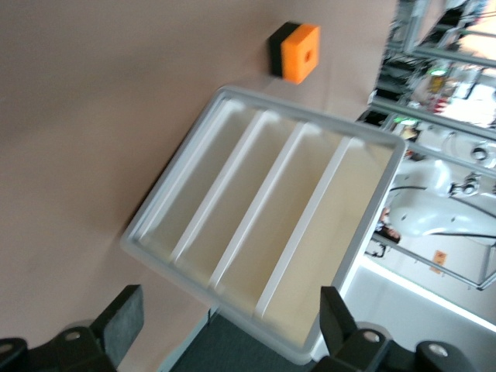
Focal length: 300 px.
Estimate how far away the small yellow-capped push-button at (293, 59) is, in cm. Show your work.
Actual size ≈ 10.2 cm
Edge pixels: (292, 81), (295, 23)
Size in the image = sqrt((295 - 292)^2 + (81 - 23)^2) = 58 px
Distance = focal length * actual size / size in the image = 300 * 10.2 / 58 = 52.8 cm
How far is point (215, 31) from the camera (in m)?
0.424
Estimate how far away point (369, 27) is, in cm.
96.1
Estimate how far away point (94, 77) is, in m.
0.310
